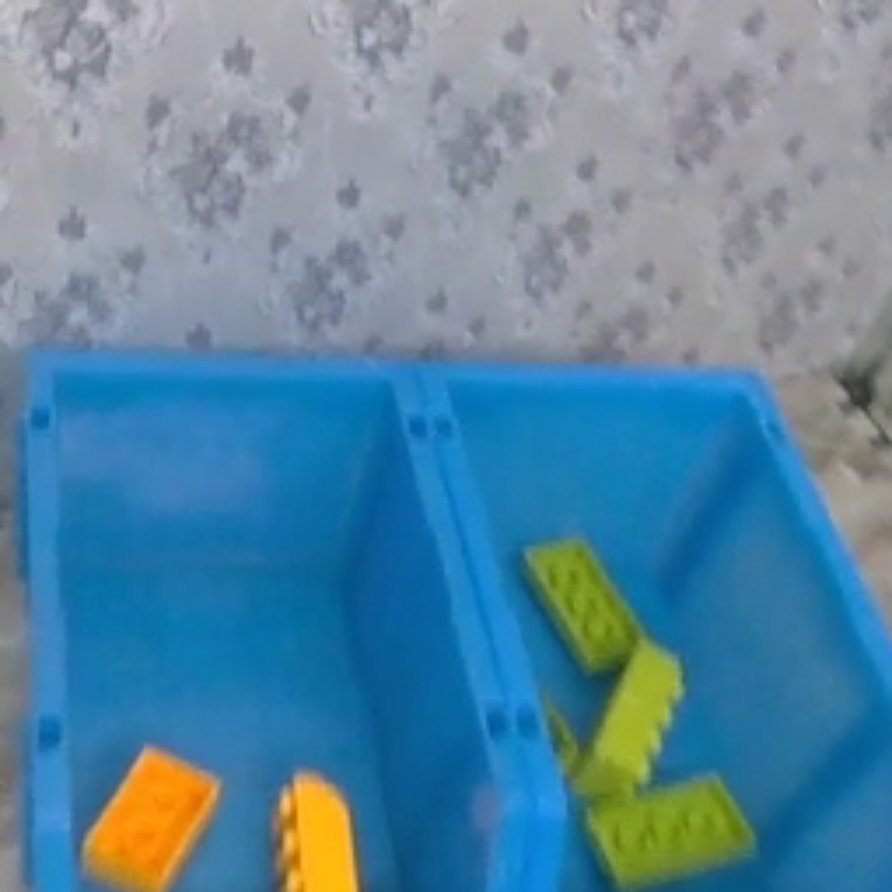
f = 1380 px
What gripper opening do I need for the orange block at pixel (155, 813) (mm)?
33 mm
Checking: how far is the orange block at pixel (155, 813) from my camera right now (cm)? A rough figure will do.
50 cm
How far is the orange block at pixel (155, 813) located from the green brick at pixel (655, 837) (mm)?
197 mm
